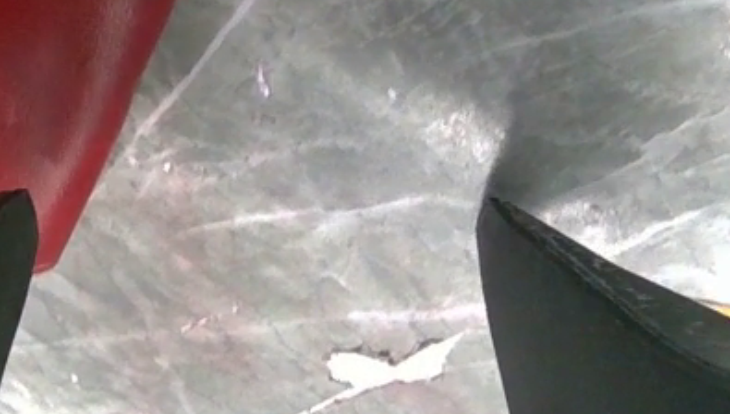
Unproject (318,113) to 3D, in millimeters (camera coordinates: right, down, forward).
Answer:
(-9, -18, 153)

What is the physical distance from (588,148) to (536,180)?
11 millimetres

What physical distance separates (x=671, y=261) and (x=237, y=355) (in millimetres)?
102

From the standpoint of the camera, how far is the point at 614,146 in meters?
0.14

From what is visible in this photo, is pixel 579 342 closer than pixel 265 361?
Yes

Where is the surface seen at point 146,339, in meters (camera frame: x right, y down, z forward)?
(-0.056, 0.034, 0.204)

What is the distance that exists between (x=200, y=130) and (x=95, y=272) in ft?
0.19

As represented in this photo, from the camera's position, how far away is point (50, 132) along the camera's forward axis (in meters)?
0.15

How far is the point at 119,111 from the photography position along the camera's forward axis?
5.98 inches

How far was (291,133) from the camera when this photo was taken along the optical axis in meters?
0.16

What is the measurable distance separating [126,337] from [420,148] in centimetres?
10.1

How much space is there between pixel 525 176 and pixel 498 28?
0.098 ft

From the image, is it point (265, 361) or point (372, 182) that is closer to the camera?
point (372, 182)

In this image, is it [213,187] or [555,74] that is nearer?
[555,74]

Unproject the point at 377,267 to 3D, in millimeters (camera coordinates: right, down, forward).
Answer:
(2, 12, 172)

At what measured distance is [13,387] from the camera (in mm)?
233

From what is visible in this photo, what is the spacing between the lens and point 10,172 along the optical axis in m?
0.16

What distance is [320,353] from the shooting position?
19.2 cm

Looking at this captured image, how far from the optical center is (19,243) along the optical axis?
5.42 inches

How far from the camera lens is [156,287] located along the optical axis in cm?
19.2

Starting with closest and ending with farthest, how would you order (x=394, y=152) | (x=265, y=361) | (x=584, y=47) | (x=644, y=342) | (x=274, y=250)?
(x=644, y=342) < (x=584, y=47) < (x=394, y=152) < (x=274, y=250) < (x=265, y=361)

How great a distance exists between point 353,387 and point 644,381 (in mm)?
116

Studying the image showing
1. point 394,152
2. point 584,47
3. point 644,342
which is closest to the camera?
point 644,342
